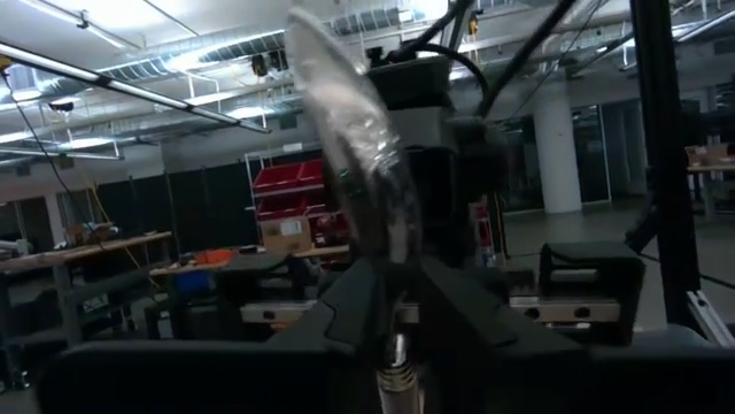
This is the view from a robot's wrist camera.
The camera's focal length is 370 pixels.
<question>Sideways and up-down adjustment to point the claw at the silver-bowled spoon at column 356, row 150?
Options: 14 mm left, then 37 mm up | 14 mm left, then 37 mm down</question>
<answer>14 mm left, then 37 mm up</answer>
